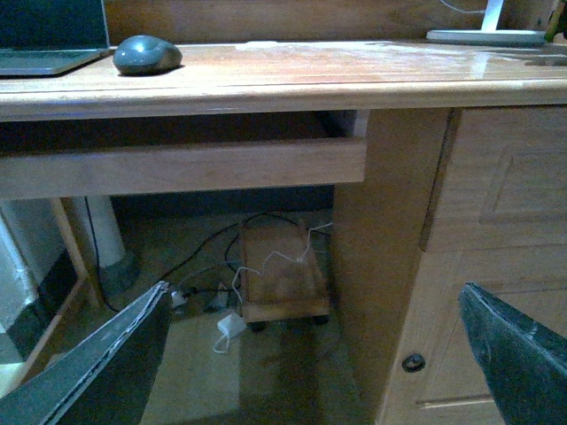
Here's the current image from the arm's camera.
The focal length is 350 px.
How far off is the drawer rail @ <178, 169> from whoever took this picture, in inches? Number only. 14.1
The drawer rail @ <178, 169> is on the left or the right of the end effector? left
